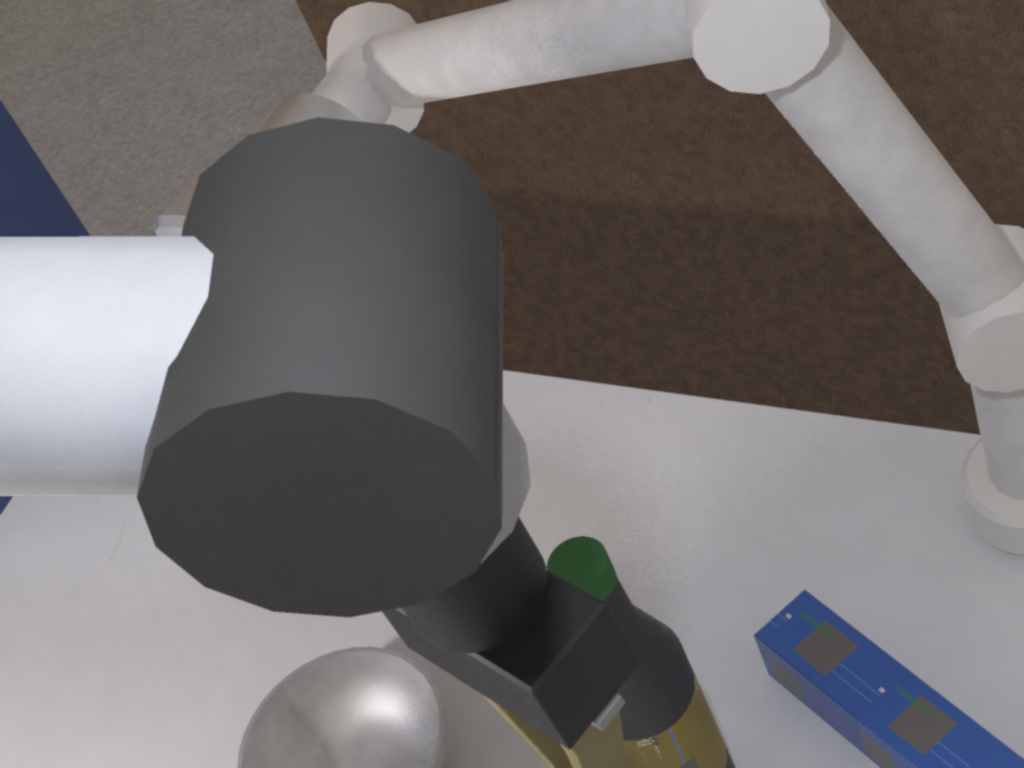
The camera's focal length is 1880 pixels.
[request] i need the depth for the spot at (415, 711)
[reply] 44.7 inches.
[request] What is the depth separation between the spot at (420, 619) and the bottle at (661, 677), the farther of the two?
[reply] 11.4 inches.
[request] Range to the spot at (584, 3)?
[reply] 36.1 inches.
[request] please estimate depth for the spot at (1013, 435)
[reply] 40.7 inches.
